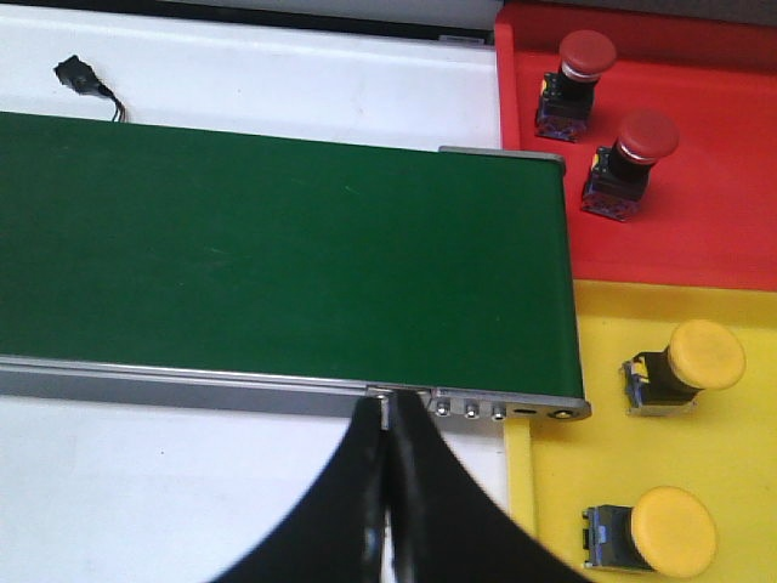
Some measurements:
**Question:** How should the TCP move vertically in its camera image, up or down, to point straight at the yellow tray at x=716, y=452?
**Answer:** Down.

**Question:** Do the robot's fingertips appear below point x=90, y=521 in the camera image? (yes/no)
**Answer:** No.

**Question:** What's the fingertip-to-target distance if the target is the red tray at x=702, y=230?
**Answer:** ~0.394 m.

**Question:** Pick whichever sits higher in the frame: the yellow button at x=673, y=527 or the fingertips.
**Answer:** The fingertips.

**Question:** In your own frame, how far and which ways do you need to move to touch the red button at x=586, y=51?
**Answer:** Right by 0.130 m, then up by 0.071 m, then forward by 0.333 m.

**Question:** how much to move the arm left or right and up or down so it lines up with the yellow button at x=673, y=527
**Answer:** Right by 0.123 m, then down by 0.125 m.

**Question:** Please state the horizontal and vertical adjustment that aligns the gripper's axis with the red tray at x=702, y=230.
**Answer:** Right by 0.223 m, then down by 0.049 m.

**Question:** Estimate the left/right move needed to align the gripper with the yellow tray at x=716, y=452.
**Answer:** Right by 0.193 m.

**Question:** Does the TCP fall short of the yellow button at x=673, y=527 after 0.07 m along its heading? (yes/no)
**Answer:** Yes.

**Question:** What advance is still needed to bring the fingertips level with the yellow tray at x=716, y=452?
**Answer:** ~0.203 m.

